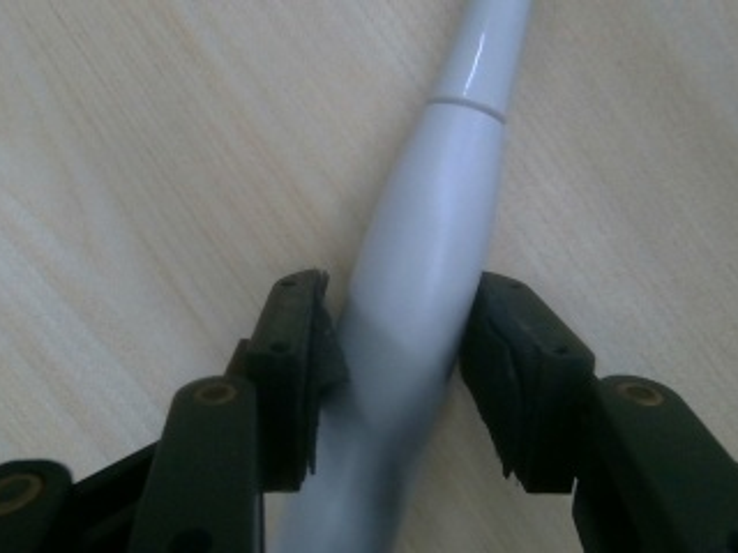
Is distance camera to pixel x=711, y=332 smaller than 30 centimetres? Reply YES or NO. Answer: YES
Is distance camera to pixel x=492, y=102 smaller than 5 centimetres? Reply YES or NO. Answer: NO
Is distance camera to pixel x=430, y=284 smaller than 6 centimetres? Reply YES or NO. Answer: NO
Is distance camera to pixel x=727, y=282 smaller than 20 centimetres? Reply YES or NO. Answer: YES
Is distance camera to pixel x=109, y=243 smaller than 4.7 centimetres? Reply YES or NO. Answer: NO
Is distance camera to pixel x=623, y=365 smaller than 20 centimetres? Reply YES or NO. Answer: YES
